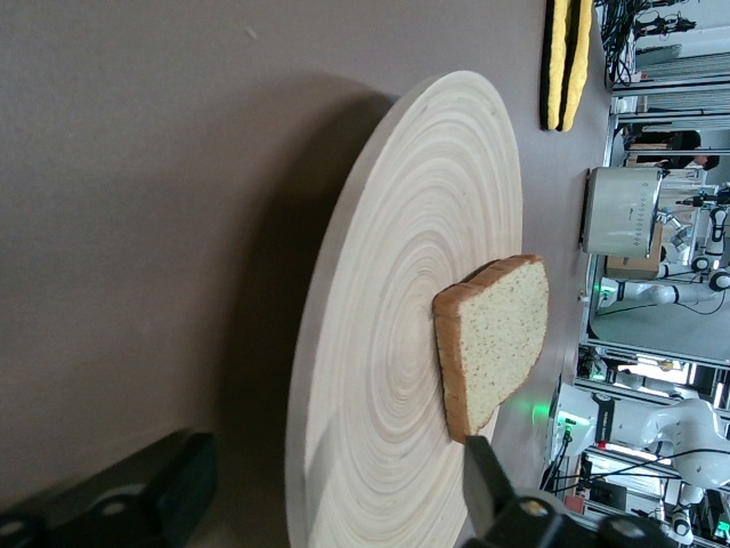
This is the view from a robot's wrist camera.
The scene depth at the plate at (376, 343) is 22.8 cm.
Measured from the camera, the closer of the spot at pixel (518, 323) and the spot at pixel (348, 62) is the spot at pixel (348, 62).
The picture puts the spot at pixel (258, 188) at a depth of 15.6 cm.
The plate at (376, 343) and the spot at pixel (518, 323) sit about 17.4 cm from each other.
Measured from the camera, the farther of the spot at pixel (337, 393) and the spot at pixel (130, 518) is the spot at pixel (337, 393).
